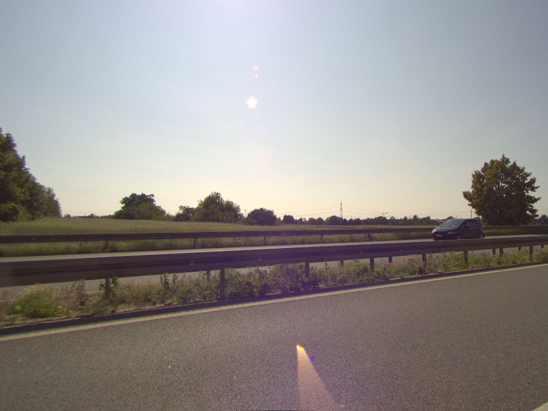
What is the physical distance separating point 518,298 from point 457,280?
1.48 metres

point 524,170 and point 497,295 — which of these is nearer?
point 497,295

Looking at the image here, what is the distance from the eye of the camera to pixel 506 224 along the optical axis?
1227 inches

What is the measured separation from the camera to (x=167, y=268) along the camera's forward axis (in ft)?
18.7

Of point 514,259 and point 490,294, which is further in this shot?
point 514,259

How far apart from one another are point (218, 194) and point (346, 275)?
5094cm

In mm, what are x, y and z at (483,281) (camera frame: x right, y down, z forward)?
(4504, 1562, 7150)

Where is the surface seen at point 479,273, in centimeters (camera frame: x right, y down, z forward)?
(494, 158, 802)

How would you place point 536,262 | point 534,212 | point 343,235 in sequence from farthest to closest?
point 534,212, point 343,235, point 536,262

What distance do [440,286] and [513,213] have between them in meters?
37.1

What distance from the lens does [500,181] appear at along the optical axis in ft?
131

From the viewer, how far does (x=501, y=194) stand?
117 ft

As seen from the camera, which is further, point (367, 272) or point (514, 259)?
point (514, 259)

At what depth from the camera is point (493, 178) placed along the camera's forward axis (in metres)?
37.4

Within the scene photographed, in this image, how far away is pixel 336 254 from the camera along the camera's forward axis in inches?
296

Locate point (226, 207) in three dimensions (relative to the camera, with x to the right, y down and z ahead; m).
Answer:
(-7.93, 0.25, 56.10)

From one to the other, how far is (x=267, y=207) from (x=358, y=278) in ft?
131

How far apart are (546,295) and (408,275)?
99.1 inches

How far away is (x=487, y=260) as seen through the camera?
34.5ft

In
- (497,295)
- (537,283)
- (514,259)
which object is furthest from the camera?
(514,259)

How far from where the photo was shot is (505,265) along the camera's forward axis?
9153 mm

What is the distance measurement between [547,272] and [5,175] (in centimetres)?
2817

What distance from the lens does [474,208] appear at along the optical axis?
37664 mm
